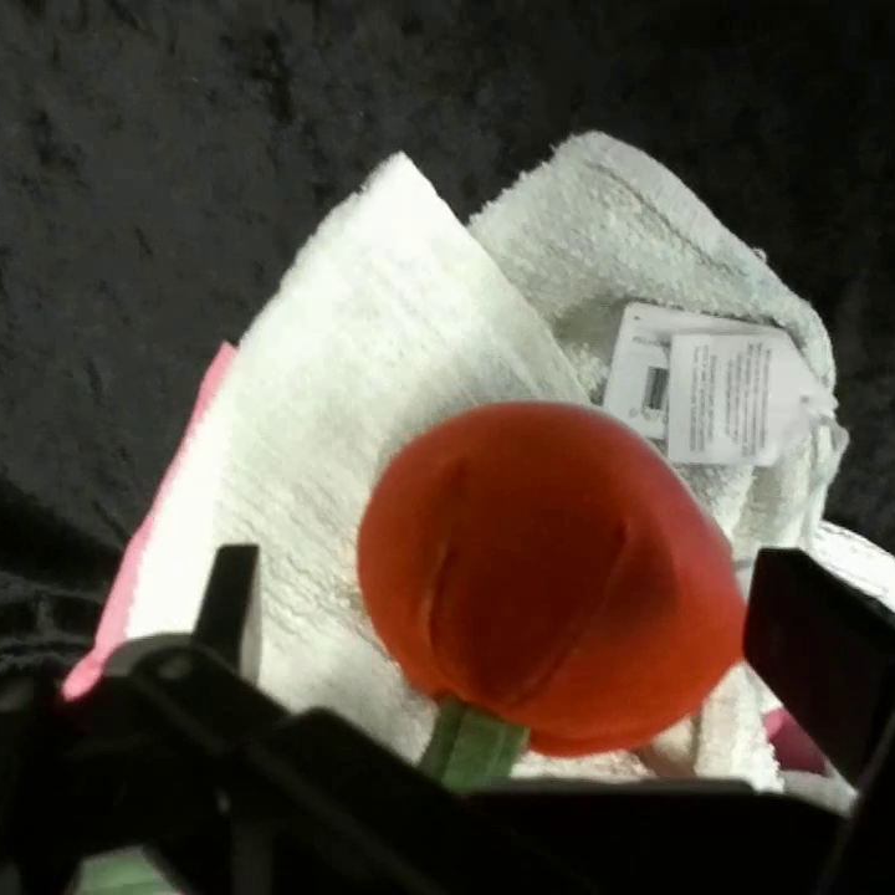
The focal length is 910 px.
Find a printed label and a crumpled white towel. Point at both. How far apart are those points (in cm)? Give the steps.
Printed label: at (725, 394), depth ≈ 23.1 cm
Crumpled white towel: at (332, 409), depth ≈ 23.4 cm
Gap across the image ≈ 10.0 cm
Depth gap = 23.4 - 23.1 = 0.3 cm
Straight-line distance = sqrt(gap across the image^2 + depth gap^2) = sqrt(10.0^2 + 0.3^2) = 10.0 cm
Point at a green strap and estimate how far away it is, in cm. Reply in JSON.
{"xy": [474, 745], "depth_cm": 19.3}
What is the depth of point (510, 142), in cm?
23.7
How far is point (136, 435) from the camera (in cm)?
27.6
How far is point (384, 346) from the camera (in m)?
0.23
